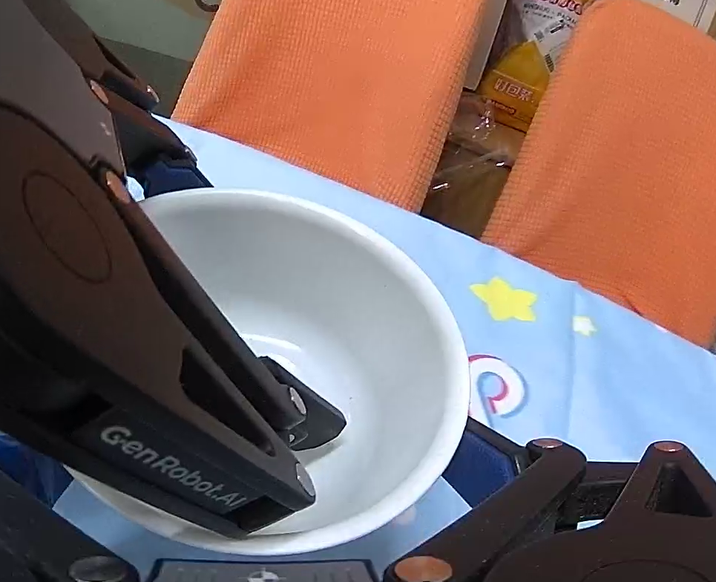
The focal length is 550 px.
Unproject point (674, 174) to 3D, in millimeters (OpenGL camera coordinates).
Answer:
(444, 153, -665)

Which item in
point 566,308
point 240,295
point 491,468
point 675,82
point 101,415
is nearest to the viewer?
point 101,415

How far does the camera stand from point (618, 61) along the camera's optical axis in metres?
0.634

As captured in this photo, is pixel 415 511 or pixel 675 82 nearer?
pixel 415 511

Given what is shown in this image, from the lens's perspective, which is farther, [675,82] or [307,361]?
[675,82]

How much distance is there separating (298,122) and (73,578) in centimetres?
75.0

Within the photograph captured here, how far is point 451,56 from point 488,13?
32.3 centimetres

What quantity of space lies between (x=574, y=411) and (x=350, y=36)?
585 millimetres

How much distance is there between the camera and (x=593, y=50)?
0.637 metres

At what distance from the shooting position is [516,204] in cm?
72.3

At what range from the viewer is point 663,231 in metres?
0.694

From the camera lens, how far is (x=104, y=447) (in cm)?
6.6

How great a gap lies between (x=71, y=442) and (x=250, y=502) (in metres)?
0.040

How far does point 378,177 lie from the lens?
28.50 inches

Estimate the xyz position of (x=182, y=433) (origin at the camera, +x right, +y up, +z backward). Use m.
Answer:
(-0.023, -0.019, -0.069)

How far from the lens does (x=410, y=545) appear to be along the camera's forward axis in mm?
191

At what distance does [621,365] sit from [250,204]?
24.3 cm

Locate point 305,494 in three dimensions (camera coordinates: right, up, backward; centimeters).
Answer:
(-0.9, -3.9, -10.0)

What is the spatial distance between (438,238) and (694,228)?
55.7 cm

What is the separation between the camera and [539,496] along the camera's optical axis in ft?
0.258

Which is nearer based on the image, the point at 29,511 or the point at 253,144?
the point at 29,511

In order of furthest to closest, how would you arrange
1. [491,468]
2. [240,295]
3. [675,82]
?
[675,82], [240,295], [491,468]

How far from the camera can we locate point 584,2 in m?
0.906
